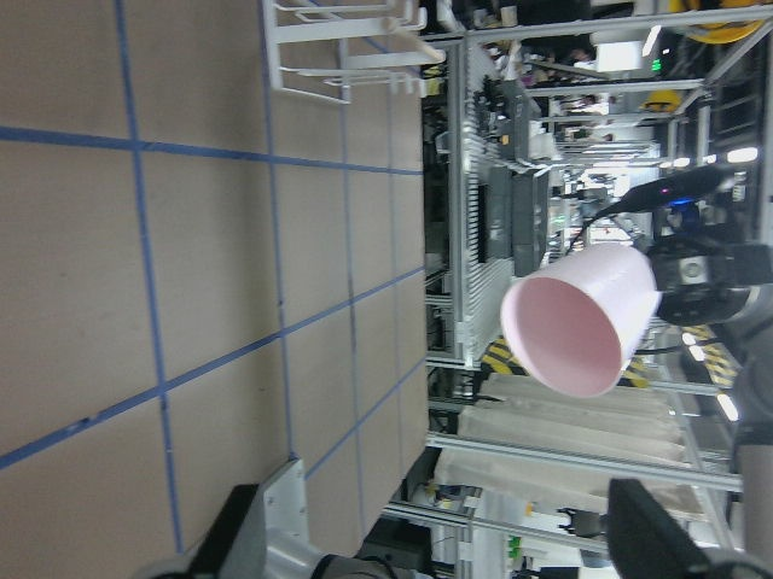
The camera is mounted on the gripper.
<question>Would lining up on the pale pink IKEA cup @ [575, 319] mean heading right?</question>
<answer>yep</answer>
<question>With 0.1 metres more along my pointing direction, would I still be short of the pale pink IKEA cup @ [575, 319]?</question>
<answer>yep</answer>
